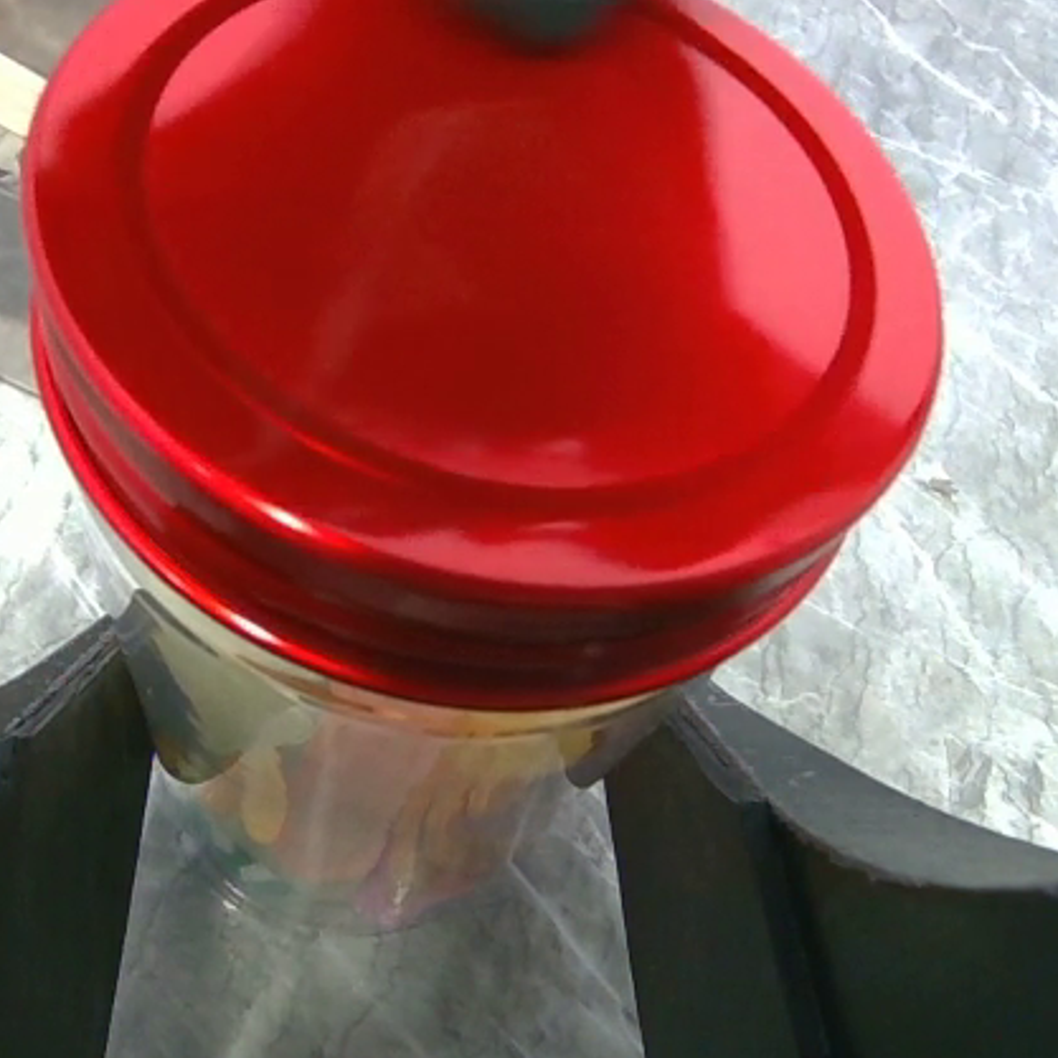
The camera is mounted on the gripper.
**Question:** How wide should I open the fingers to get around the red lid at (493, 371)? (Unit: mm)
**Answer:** 57

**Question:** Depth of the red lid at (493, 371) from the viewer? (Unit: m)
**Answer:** 0.06

